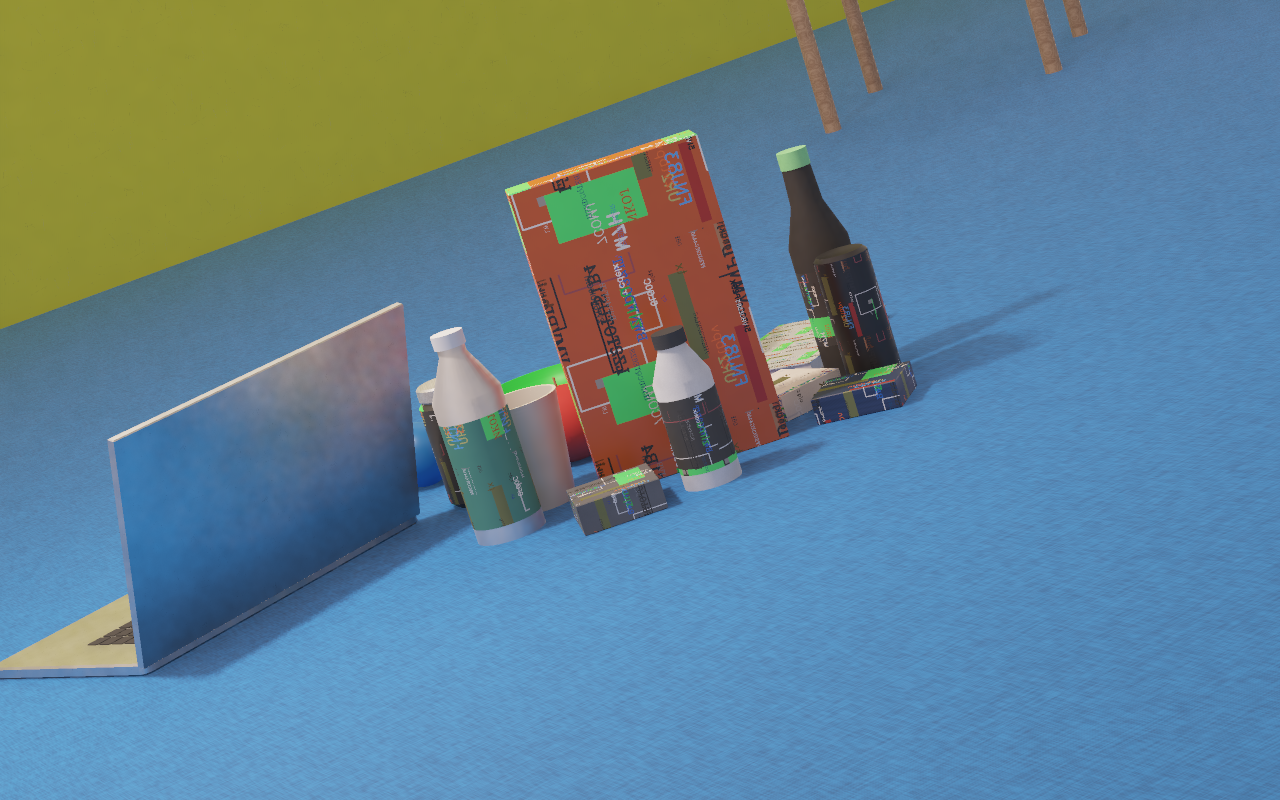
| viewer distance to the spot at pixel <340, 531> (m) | 2.43 |
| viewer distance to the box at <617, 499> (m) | 2.27 |
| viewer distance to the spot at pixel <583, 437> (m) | 2.53 |
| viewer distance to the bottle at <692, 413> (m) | 2.28 |
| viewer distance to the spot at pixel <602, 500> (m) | 2.27 |
